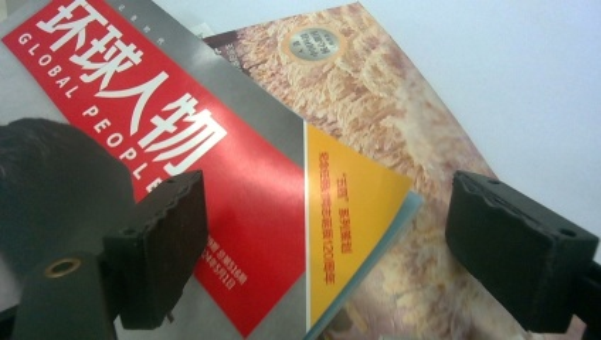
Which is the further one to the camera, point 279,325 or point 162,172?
point 162,172

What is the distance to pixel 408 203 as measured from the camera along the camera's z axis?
106mm

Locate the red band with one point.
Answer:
[213, 163]

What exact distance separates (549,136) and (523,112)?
0.02 metres

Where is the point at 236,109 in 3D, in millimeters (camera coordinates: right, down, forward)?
(-26, -24, 125)

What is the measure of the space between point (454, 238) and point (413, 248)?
13 millimetres

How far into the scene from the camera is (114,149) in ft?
0.40

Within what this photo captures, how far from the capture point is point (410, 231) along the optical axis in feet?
0.34

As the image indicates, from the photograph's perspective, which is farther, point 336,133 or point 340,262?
point 336,133

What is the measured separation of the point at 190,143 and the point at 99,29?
8.8 centimetres

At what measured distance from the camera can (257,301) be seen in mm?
93

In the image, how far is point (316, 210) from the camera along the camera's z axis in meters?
0.10

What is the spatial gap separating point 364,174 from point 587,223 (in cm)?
10.6

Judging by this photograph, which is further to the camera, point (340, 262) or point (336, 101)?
point (336, 101)

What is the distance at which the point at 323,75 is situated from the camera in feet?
0.45

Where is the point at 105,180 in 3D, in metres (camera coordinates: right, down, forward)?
(-0.074, 0.004, 0.117)

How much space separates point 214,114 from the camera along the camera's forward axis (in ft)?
0.41

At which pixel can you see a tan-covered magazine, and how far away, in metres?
(383, 114), 0.127 metres

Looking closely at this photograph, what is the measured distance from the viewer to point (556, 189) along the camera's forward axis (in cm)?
13.8
